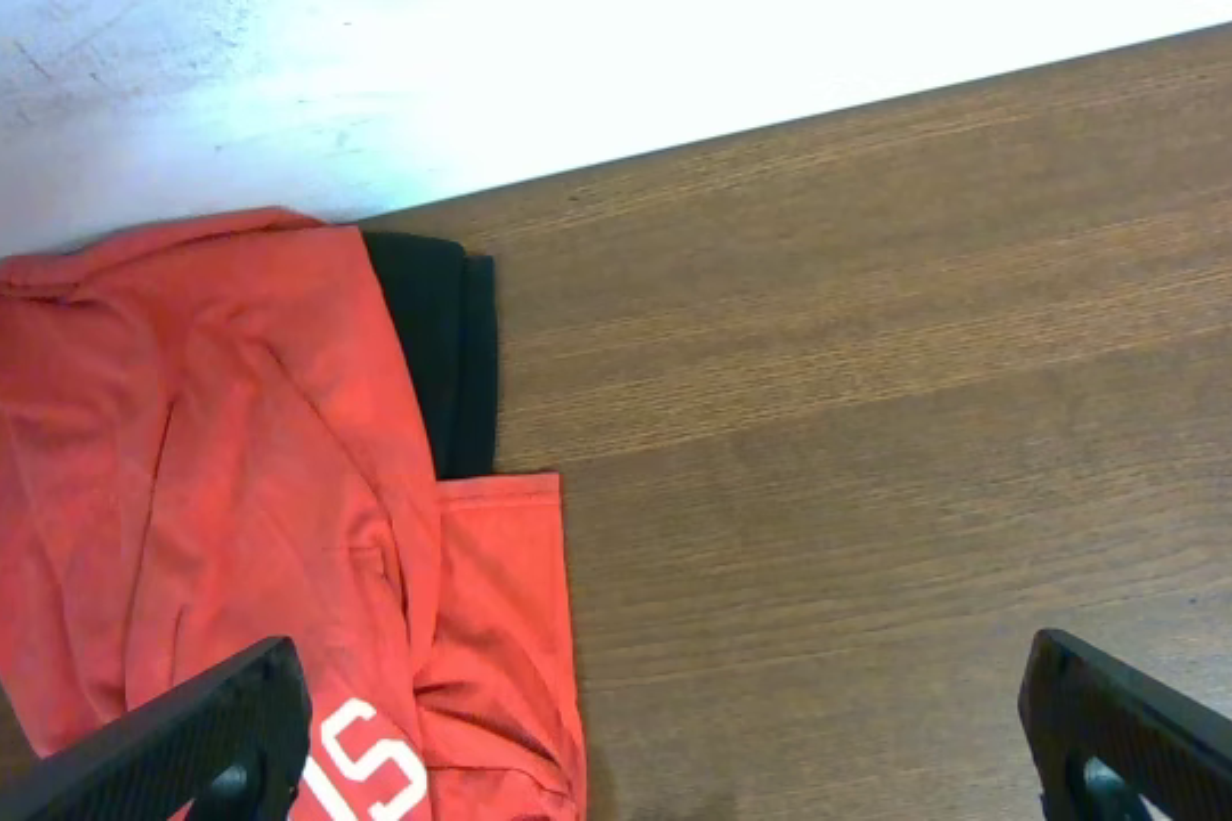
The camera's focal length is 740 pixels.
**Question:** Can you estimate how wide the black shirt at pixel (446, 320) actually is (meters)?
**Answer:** 0.045 meters.

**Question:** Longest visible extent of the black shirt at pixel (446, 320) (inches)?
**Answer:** 4.6 inches.

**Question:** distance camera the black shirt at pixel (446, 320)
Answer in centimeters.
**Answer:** 36.1 centimeters.

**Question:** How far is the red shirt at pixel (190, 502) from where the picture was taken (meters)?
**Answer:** 0.336 meters.

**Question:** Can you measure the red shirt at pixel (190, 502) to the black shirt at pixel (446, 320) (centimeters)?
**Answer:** 14.2 centimeters.

